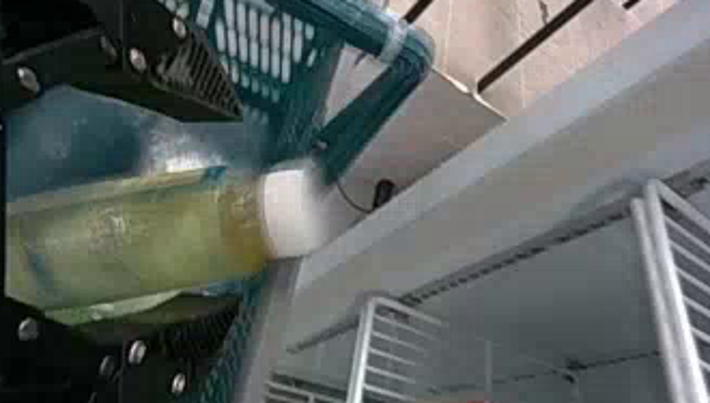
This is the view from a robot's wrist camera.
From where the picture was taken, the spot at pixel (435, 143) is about 131.7 cm away.
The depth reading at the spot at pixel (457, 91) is 115.7 cm.
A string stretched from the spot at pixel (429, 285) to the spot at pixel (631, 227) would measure 19.2 cm.
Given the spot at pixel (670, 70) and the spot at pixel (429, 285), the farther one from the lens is the spot at pixel (429, 285).
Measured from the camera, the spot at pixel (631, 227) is 31.6 cm away.
